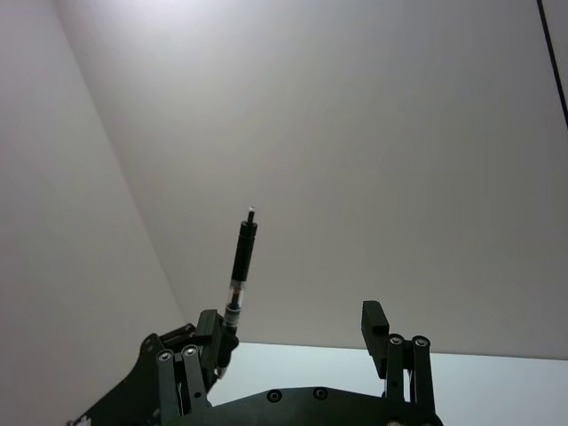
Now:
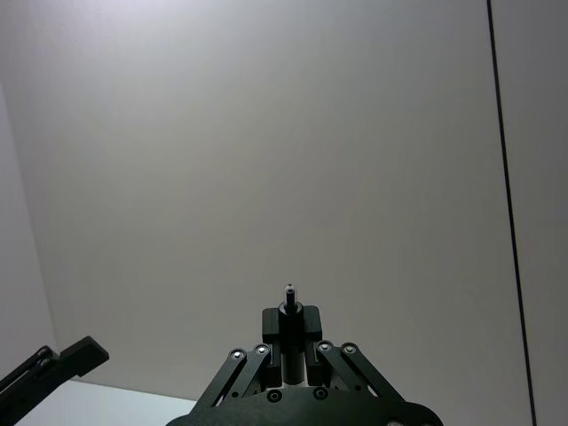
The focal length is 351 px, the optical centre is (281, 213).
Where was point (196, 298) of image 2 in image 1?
[282, 261]
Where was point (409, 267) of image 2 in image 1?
[470, 204]
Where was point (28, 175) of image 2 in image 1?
[128, 182]
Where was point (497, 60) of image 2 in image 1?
out of view
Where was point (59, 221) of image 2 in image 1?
[159, 215]
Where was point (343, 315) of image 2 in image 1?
[413, 257]
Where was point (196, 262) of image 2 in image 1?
[276, 230]
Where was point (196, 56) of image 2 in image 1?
[239, 49]
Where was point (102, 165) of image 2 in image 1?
[182, 162]
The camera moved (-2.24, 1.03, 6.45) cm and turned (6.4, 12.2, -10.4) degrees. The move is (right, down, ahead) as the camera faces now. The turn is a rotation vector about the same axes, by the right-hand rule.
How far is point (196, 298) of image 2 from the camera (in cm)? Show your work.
Match in image 1: (282, 261)
Lens distortion: small
Without the rotation = (282, 261) rotated by (-6.4, -12.2, 10.4) degrees = (193, 296)
Parallax in x = 193 − 196 = -3 px, too small to triangulate
Depth ≈ 65.7 cm
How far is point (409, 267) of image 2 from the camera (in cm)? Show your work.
Match in image 1: (470, 204)
Lens distortion: small
Without the rotation = (470, 204) rotated by (-6.4, -12.2, 10.4) degrees = (379, 268)
Parallax in x = 379 − 409 = -30 px
Pixels from centre = 379 − 281 = 98 px
Depth = (focal length × move right − pixels from centre × move ahead) ÷ parallax = (351 × (-2.24) − 98 × 6.45) ÷ (-30) = (-786.24 − 632.1) ÷ (-30) = -1418.34 ÷ (-30) = 47.3 cm
